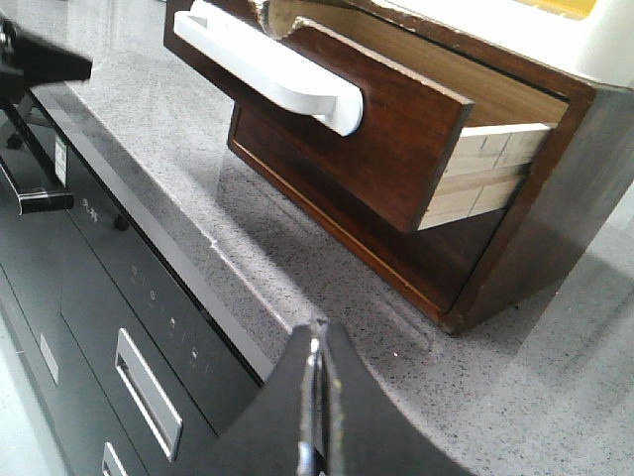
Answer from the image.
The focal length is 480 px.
Comparing pixel (564, 80) and pixel (344, 283), the smaller distance from the camera belongs to pixel (564, 80).
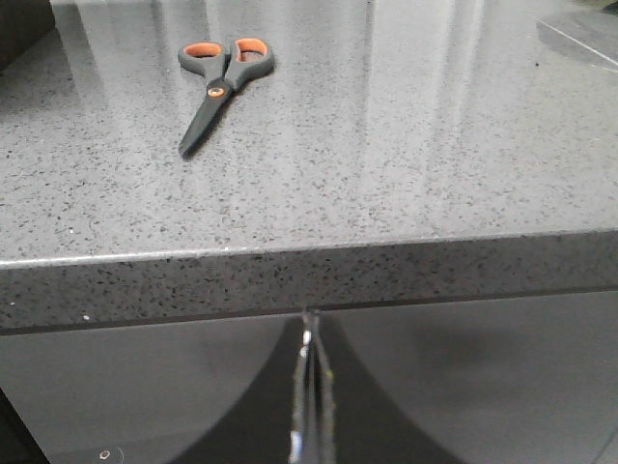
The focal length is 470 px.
Comparing pixel (413, 68) and pixel (185, 391), the smaller distance from the camera belongs to pixel (185, 391).
